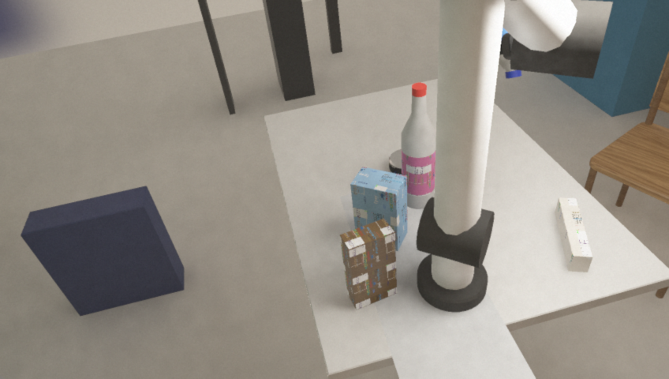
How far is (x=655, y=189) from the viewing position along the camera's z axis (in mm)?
1700

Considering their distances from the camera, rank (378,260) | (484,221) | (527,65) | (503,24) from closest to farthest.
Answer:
(503,24) < (527,65) < (484,221) < (378,260)

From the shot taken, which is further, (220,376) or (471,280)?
(220,376)

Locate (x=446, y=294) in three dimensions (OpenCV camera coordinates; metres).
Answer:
(0.208, 0.195, 0.891)

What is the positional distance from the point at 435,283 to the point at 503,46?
17.58 inches

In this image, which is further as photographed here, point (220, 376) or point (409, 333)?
point (220, 376)

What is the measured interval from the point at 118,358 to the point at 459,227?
1.690 meters

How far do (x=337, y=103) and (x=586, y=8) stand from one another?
3.200ft

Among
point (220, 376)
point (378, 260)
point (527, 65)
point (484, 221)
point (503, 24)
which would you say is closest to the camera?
point (503, 24)

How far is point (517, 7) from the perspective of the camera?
0.578 metres

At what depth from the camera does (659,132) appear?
1.953 meters

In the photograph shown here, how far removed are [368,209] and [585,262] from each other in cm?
43.2

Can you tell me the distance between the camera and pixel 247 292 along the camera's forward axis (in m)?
2.126

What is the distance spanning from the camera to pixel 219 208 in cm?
259.0

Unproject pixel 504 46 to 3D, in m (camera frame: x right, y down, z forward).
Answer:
(0.295, -0.249, 0.831)

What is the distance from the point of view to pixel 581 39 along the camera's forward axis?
0.625 meters

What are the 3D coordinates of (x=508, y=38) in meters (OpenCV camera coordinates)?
(0.292, -0.253, 0.802)

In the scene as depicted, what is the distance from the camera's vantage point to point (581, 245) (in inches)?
36.74

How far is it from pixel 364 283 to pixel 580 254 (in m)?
0.418

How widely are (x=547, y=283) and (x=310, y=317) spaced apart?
4.034 ft

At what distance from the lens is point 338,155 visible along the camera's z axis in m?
1.326

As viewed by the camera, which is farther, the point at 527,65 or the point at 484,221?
the point at 484,221

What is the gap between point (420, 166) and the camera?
1046mm
